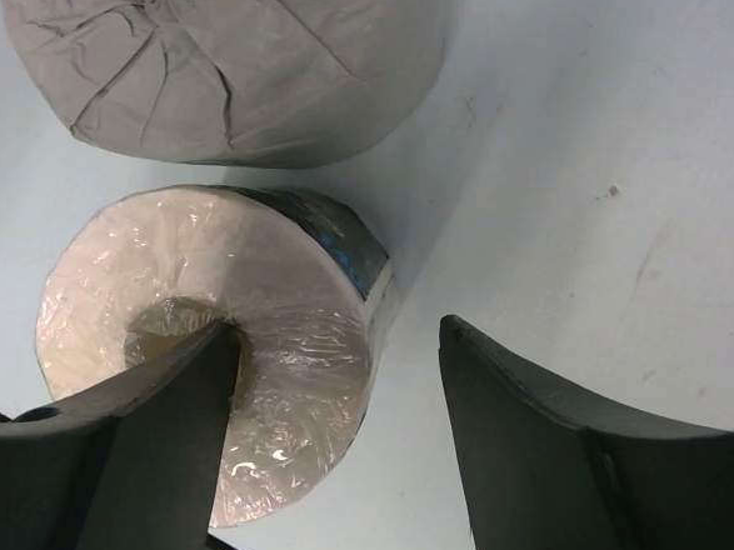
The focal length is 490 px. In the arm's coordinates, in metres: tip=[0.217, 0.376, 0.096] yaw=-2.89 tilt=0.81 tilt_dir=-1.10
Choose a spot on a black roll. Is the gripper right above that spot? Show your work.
Black roll: pixel (286, 279)
Going straight down, the gripper lands at: (338, 326)
Gap right in the picture ≈ -0.008 m
Gap up in the picture ≈ 0.018 m
Picture right, in the arm's axes = (cos(yaw), sin(yaw)) = (cos(-2.89), sin(-2.89)) = (-0.969, -0.249)
Picture up, in the arm's axes = (-sin(yaw), cos(yaw)) = (0.249, -0.969)
Move = gap right × picture right + gap up × picture up = -0.008 × (-0.969, -0.249) + 0.018 × (0.249, -0.969) = (0.012, -0.015) m
Goal = tip + move = (0.217, 0.376) + (0.012, -0.015) = (0.229, 0.361) m
Distance to move = √(0.012² + (-0.015)²) = 0.019 m
Lined up (within 0.02 m)? 0.019 < 0.02, so yes
